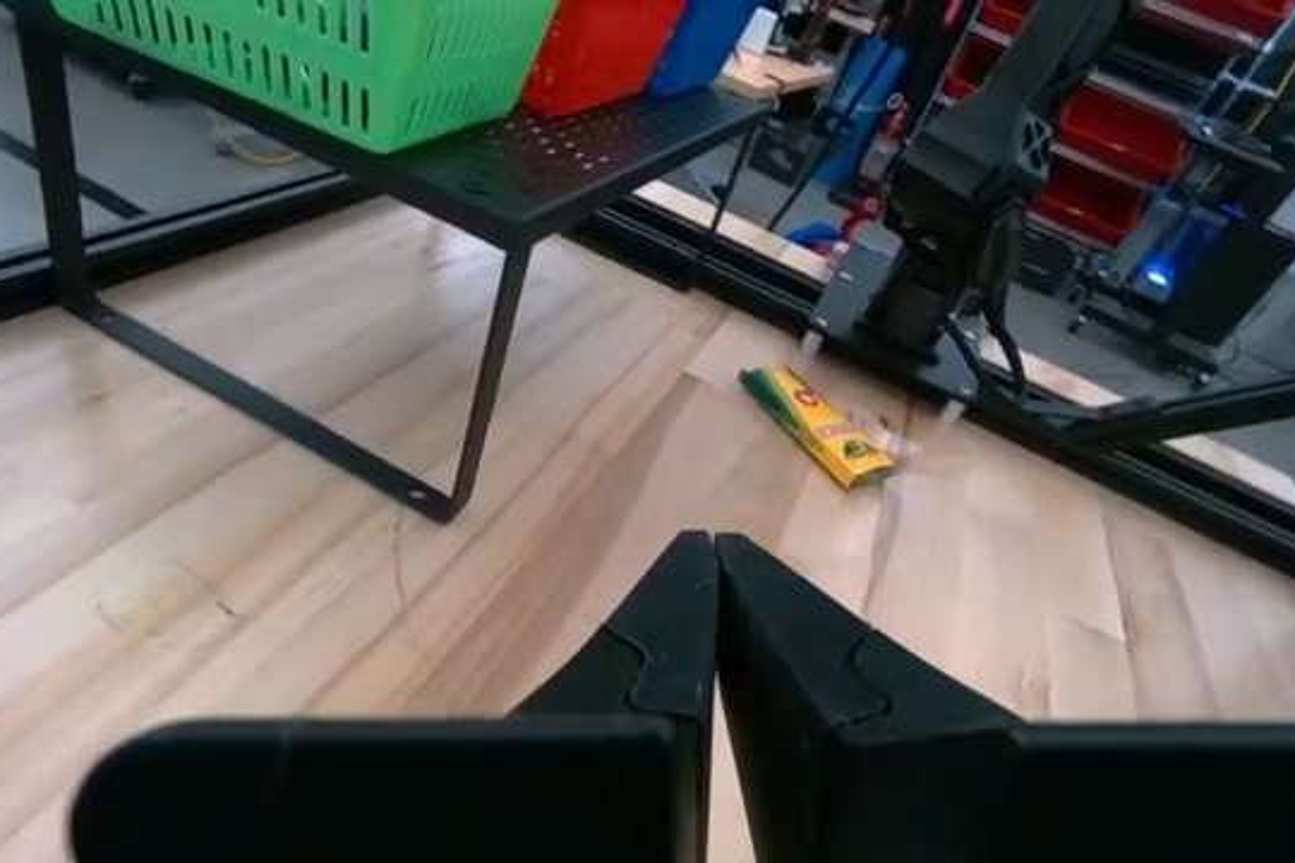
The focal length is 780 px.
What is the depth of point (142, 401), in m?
0.322
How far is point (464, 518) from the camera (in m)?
0.327
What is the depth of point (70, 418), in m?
0.303
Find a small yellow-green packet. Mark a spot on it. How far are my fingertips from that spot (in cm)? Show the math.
Where the fingertips would meet: pixel (716, 574), depth: about 11.0 cm
Small yellow-green packet: pixel (818, 425), depth: about 44.8 cm
Ahead = object depth - fingertip depth = 44.8 - 11.0 = 33.8 cm
Right of the fingertips: about 9.1 cm
Down from the fingertips: about -2.7 cm
Distance = sqrt(ahead^2 + right^2 + down^2) = sqrt(33.8^2 + 9.1^2 + (-2.7)^2) = 35.1 cm
